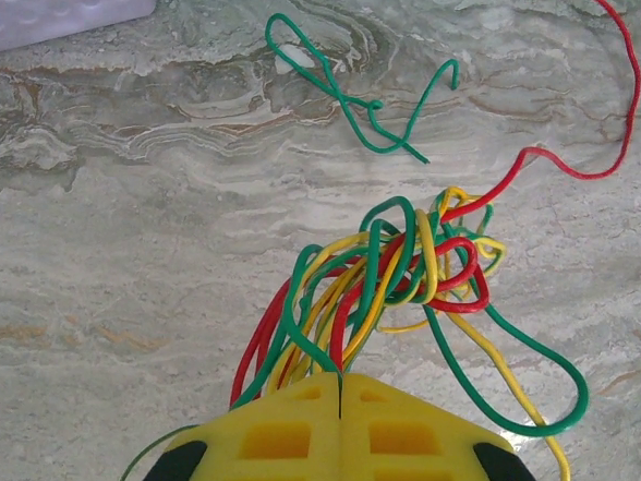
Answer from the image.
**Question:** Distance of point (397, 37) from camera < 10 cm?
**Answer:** No

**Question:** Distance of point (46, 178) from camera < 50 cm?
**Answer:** Yes

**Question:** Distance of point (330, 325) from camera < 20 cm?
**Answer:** Yes

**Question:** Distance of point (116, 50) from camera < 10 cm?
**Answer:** No

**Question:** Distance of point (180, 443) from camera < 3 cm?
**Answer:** No

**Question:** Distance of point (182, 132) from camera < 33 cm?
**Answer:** Yes

